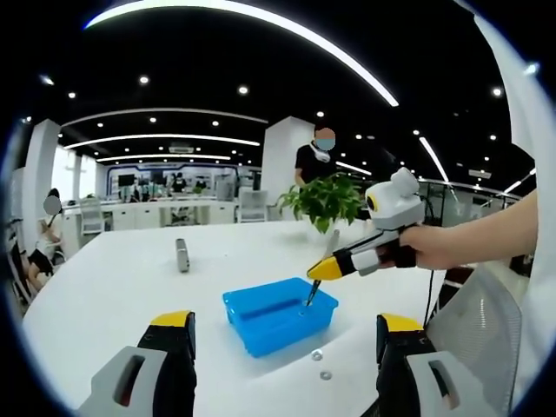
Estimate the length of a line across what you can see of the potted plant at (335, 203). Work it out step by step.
Actual span ≈ 31.5 cm
Opposite edges: (295, 215), (360, 197)
Span in the image = √((360 - 295)² + (215 - 197)²) = 67 px
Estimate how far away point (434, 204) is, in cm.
412.0
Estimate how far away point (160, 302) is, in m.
0.290
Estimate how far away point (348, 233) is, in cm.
113.1
